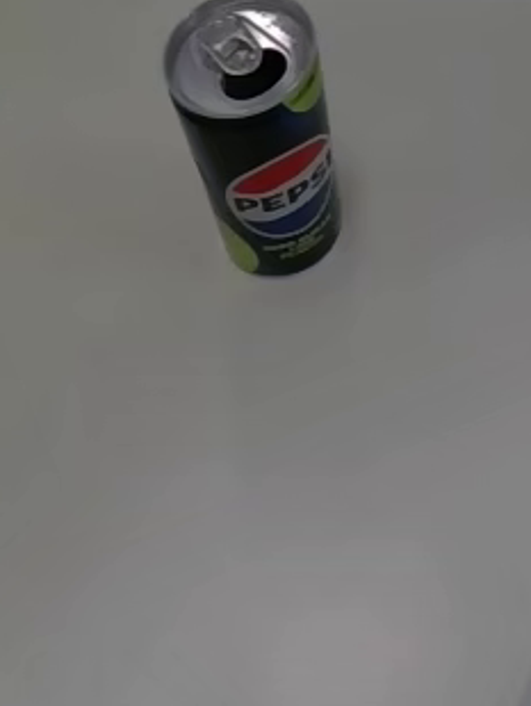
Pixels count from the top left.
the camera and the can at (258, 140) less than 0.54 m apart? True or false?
True
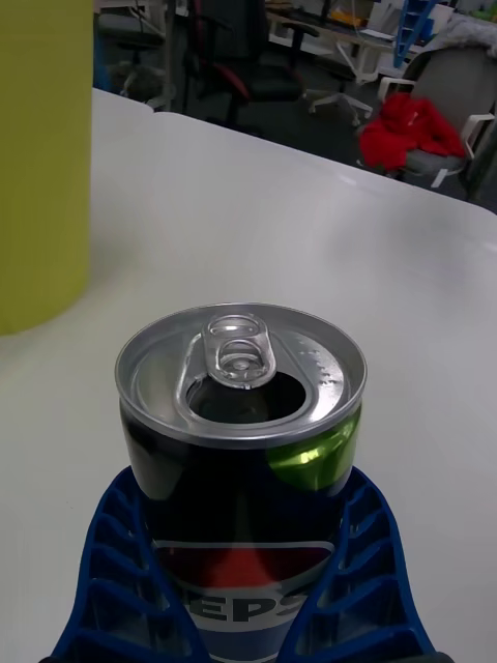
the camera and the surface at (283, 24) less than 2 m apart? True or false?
False
